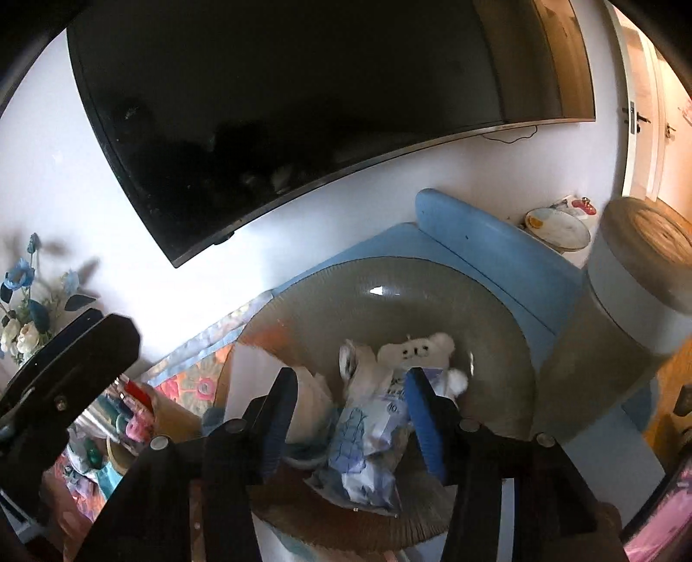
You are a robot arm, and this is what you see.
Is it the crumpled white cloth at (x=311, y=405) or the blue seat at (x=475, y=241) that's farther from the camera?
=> the blue seat
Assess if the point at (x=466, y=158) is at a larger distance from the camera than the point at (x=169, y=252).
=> yes
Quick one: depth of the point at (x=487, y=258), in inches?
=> 13.2 inches
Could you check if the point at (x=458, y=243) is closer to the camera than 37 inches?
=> yes
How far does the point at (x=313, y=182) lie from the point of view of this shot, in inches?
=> 10.3 inches
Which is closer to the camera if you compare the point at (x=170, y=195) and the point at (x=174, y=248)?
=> the point at (x=170, y=195)
